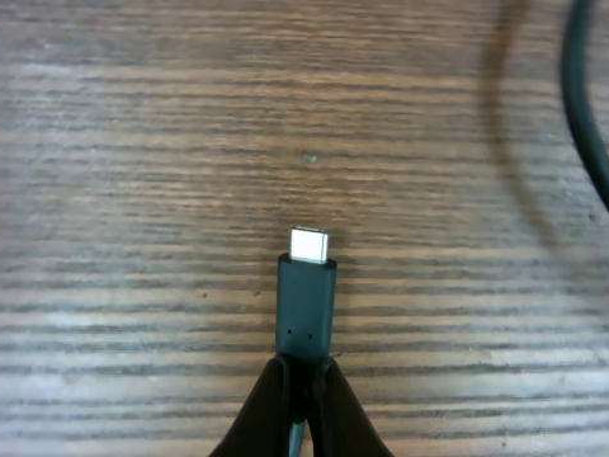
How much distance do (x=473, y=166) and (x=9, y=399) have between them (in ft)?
0.399

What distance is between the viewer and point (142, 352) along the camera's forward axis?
97 mm

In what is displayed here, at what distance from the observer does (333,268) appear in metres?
0.090

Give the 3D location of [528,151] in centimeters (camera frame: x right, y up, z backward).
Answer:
(4.8, 1.6, -8.7)

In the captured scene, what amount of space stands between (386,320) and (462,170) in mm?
38

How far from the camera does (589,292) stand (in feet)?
0.313

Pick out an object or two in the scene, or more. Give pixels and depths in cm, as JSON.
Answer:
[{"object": "charger plug", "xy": [307, 298], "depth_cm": 9.1}]

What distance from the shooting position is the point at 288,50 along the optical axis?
82 millimetres

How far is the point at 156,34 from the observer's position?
8.1 centimetres

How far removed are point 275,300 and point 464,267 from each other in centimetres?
4.4

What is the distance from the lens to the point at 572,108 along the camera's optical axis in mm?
85

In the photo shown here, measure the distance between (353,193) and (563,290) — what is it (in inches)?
2.15

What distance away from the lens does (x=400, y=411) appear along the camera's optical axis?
0.334 ft

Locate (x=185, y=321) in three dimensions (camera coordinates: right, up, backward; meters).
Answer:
(-0.027, -0.022, -0.095)

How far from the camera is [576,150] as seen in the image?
8.8 centimetres
